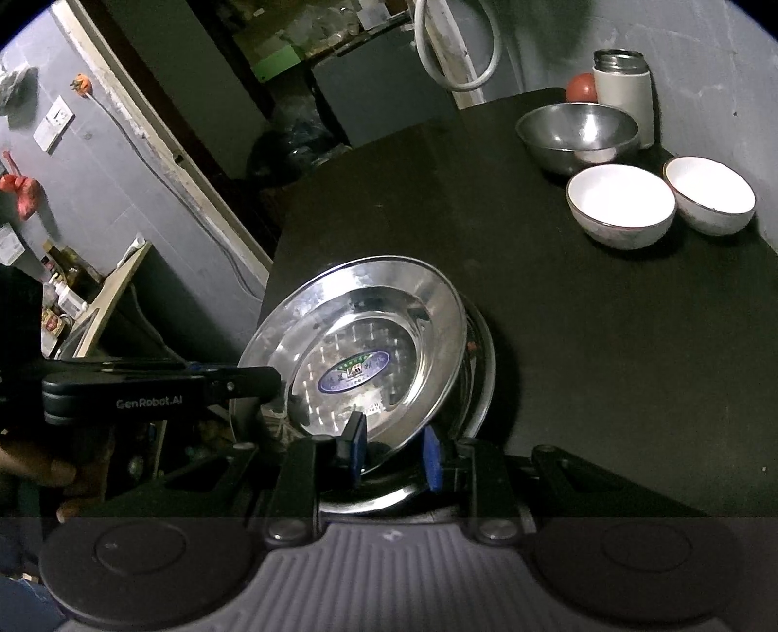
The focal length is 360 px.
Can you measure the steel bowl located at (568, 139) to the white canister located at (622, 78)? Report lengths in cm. approximately 10 cm
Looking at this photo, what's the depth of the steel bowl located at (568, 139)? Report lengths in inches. approximately 12 in
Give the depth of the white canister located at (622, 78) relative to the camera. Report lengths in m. approximately 0.23 m
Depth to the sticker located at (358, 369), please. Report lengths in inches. approximately 8 in
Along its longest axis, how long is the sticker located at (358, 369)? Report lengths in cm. approximately 5 cm
